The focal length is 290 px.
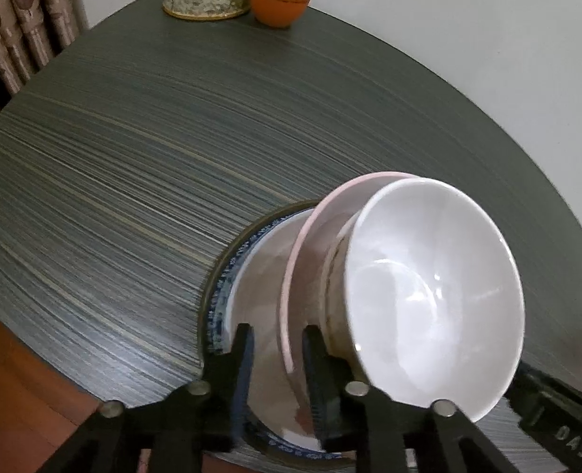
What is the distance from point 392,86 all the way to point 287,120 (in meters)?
0.19

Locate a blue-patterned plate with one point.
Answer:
[225, 302]

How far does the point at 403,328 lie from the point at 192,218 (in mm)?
169

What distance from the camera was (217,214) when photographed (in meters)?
0.22

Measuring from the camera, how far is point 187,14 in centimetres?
30.0

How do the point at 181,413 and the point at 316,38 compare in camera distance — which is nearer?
the point at 181,413

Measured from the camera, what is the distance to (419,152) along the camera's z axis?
0.31 m

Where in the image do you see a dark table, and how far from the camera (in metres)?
(131,194), 0.210 metres

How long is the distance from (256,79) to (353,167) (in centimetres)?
14.4

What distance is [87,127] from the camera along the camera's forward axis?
218 mm

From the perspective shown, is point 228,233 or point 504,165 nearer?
point 228,233

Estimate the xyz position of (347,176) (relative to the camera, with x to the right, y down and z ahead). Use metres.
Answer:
(0.054, -0.058, 0.270)

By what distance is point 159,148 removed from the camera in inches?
9.06

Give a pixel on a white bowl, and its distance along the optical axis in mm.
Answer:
[433,288], 154 mm

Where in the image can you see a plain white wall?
(470, 24)

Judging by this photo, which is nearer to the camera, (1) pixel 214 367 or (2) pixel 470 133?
(1) pixel 214 367

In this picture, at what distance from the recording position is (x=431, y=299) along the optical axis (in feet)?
0.50

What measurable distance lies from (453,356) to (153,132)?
0.29 m

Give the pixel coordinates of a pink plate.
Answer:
[305,250]

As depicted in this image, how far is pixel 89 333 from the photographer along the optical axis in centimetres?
16.6

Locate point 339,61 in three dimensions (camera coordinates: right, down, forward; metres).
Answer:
(0.067, -0.237, 0.339)

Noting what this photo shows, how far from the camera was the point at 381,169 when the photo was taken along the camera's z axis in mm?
285
